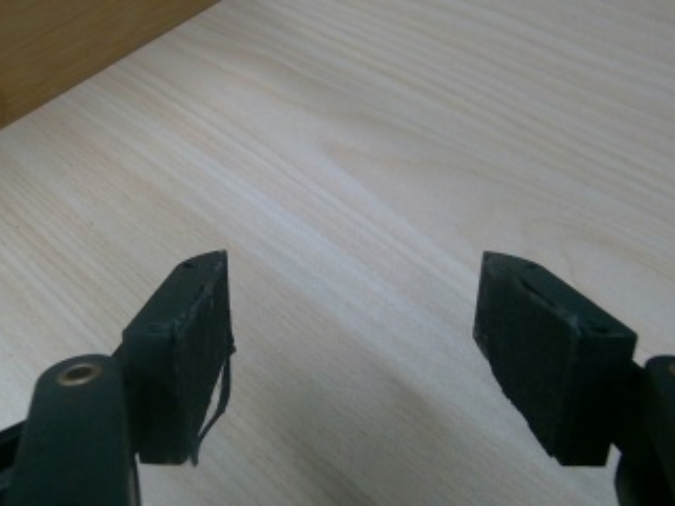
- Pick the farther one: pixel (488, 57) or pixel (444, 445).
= pixel (488, 57)
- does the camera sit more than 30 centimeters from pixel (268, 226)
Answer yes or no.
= No.
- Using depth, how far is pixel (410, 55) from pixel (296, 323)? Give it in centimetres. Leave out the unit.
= 13.9
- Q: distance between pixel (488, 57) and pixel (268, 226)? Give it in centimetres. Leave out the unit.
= 13.2
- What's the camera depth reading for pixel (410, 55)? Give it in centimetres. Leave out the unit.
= 20.8
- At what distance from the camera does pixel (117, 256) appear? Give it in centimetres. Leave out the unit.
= 14.5
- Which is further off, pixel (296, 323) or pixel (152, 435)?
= pixel (296, 323)
